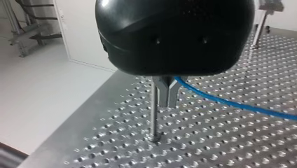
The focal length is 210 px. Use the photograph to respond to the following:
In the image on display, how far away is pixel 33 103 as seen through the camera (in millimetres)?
1408

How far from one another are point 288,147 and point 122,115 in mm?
236

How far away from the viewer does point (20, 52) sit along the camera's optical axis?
1.847 m

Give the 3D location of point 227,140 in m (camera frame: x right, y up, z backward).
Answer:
(0.106, -0.071, -0.293)

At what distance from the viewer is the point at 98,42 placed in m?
1.553

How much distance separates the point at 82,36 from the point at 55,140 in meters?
1.427

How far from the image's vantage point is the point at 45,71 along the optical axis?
1.696 meters

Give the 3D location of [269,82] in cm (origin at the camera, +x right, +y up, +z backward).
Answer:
(22.8, 1.2, -41.0)

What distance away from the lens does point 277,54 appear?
1.628 feet

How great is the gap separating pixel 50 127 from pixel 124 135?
111.8 cm

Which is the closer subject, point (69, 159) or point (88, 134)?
point (69, 159)

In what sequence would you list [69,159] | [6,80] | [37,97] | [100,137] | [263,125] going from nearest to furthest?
[69,159] < [100,137] < [263,125] < [37,97] < [6,80]

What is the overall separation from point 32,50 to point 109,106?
194.9 centimetres

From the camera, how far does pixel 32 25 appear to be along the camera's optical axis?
1.890 metres

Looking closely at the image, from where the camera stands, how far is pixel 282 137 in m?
0.298

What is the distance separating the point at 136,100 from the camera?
0.357 m

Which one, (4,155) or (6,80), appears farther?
(6,80)

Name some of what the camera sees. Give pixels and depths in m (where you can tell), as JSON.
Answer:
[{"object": "blue cable", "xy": [237, 105]}, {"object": "thin post", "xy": [153, 112], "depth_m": 0.265}]
